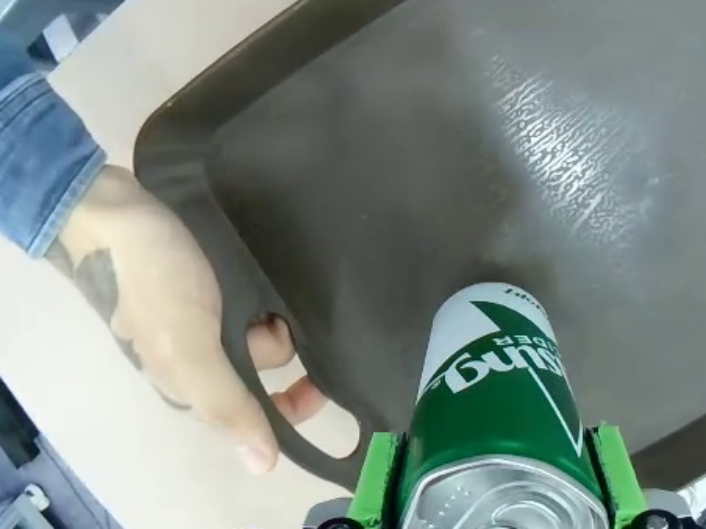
is the tray floor at (566, 141) behind the can at (497, 423) depth-wise
Yes or no?
Yes
the depth at the surface at (38, 523)? Roughly is fine. Answer in a sentence.
Judging by eye, the surface at (38, 523) is 176 cm from the camera.
How far off is the surface at (389, 120) from whoever took this picture? Roughly is fine. Answer in a sentence.
The surface at (389, 120) has a depth from the camera of 26 cm.
